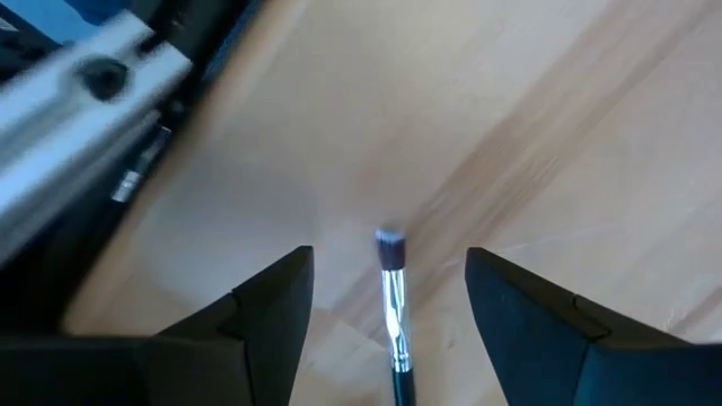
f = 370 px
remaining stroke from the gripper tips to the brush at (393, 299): 1 centimetre
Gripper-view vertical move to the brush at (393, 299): down
